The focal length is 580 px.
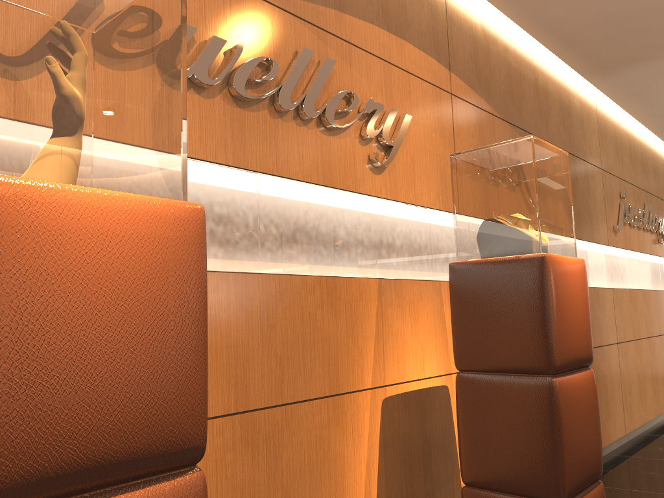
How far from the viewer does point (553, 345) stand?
2273 mm

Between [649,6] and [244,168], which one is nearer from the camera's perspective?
[244,168]

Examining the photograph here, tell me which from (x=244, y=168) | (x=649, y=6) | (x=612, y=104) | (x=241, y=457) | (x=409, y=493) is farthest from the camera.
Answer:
(x=612, y=104)

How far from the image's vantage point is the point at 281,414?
2.25 m

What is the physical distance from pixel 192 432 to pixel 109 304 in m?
0.28

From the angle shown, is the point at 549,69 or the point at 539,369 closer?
the point at 539,369

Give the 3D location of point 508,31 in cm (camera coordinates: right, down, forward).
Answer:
(131, -161, 425)

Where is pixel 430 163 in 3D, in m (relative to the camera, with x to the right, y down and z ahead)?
(0.56, -0.49, 3.25)

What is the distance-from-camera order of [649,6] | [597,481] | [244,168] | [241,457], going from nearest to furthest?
[241,457] < [244,168] < [597,481] < [649,6]

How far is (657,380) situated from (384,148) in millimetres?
5017

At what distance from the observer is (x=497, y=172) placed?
8.22 ft

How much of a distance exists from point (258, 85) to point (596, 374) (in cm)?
399

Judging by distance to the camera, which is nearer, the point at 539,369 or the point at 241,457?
the point at 241,457

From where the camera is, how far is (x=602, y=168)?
5585mm

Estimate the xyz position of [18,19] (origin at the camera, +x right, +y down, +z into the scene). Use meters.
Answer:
(-0.50, -0.36, 0.91)

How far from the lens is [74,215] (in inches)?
35.6

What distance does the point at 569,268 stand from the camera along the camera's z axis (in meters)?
2.44

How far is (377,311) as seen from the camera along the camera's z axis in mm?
2752

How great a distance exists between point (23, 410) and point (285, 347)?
151 centimetres

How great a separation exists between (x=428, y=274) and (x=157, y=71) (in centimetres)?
226

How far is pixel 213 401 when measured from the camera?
202cm

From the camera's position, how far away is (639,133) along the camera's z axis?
22.2ft

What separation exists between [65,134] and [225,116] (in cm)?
128
